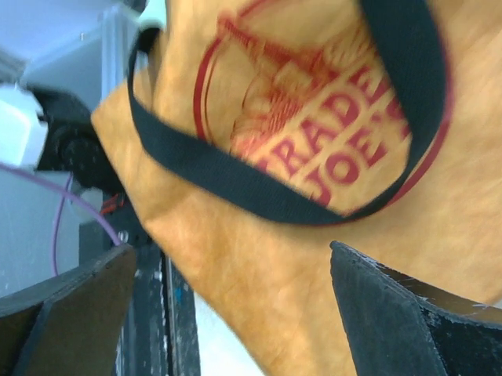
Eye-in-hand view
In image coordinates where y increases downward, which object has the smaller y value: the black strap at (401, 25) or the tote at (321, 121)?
the black strap
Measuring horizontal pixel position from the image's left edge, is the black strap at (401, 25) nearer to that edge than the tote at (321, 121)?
no
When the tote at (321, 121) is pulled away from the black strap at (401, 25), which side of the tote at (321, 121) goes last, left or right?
right
